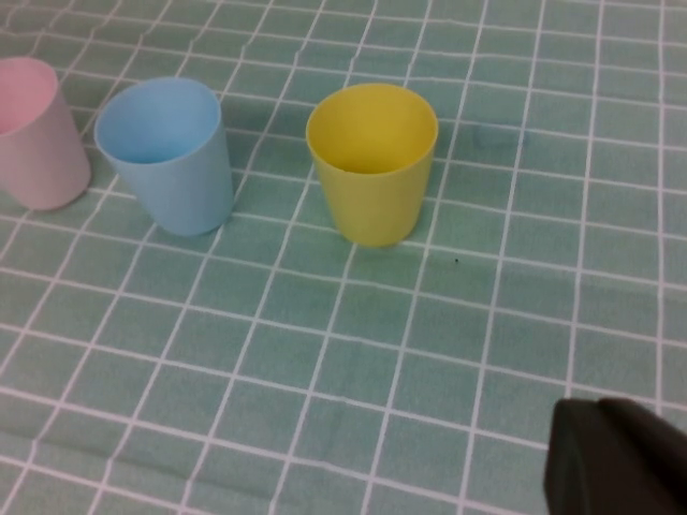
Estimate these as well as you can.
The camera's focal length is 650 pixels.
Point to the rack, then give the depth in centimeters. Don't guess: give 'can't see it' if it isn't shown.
can't see it
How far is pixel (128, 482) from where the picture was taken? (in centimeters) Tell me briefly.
Somewhere near 36.2 centimeters.
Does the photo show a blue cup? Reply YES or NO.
YES
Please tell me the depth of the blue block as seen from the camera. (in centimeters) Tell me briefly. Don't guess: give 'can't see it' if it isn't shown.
can't see it
